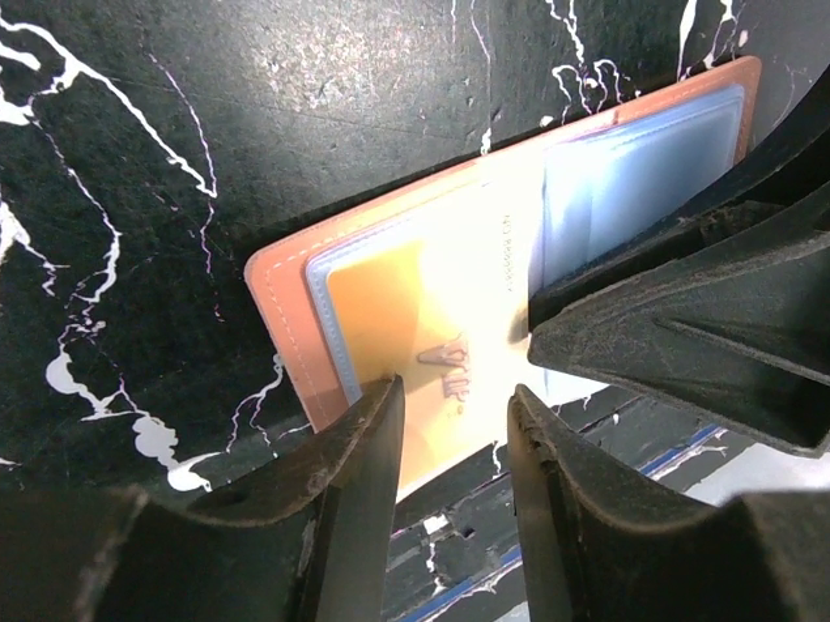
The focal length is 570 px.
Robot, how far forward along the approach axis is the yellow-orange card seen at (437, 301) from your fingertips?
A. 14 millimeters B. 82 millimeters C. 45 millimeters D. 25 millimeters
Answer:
A
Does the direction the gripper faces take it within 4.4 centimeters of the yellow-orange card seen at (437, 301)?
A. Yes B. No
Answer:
A
